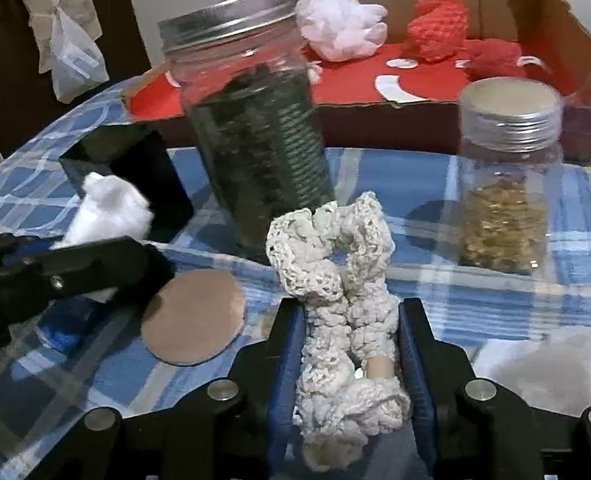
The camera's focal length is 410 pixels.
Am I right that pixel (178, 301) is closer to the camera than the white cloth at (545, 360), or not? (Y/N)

N.

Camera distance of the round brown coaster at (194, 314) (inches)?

7.3 inches or so.

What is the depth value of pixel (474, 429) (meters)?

Somewhere near 0.069 meters.

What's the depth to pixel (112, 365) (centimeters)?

Its depth is about 18.1 centimeters.

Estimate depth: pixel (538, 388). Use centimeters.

Around 11.6 centimeters.

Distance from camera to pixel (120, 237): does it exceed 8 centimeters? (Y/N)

Y.

